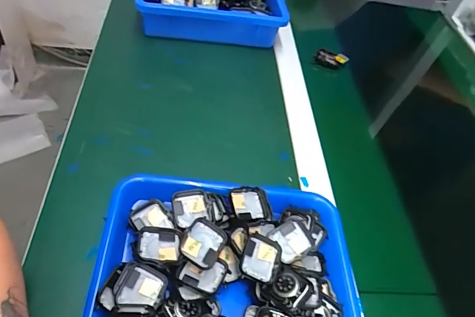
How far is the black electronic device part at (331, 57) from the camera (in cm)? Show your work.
Edge pixels: (314, 55), (346, 64)
Actual size ≈ 5.9 cm
Size in the image = √((346 - 314)² + (64 - 55)²) = 33 px
Focal length ≈ 360 px
Distance = focal length · actual size / size in the image = 360 · 5.9 / 33 = 64.4 cm
